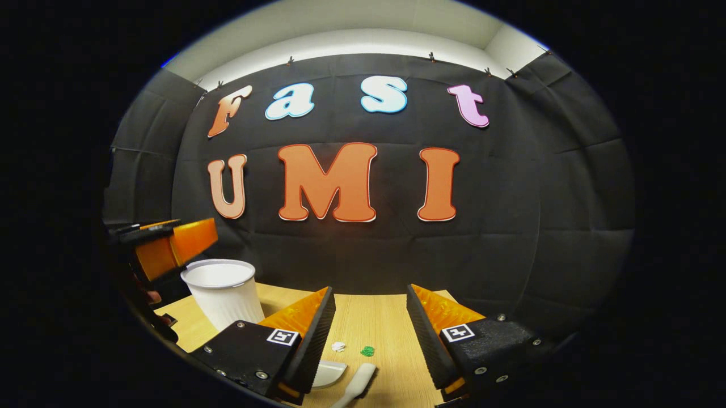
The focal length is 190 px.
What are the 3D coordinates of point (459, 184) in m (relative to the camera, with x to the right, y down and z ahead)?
(0.372, -0.107, 0.633)

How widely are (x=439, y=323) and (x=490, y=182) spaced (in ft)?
2.554

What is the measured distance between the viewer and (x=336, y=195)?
623mm

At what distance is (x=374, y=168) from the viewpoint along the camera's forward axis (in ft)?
2.025

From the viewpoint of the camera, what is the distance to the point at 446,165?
62.0 centimetres

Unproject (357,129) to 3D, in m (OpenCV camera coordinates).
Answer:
(-0.025, -0.329, 0.606)

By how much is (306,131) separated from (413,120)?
414 mm

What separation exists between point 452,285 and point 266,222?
830mm

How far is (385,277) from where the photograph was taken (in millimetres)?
651

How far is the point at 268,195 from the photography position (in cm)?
61.9

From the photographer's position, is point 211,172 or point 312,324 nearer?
point 312,324

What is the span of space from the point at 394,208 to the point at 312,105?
56.4 cm

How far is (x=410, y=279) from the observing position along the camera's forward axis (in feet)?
2.144

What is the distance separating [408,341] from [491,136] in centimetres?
97.3

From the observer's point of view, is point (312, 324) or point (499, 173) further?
point (499, 173)

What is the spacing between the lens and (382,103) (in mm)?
601

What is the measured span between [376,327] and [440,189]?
0.598 metres

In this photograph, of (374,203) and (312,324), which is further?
(374,203)

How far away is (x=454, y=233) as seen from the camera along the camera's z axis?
0.645 meters

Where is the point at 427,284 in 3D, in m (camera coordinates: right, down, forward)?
(0.264, 0.356, 0.659)

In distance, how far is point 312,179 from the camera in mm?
609
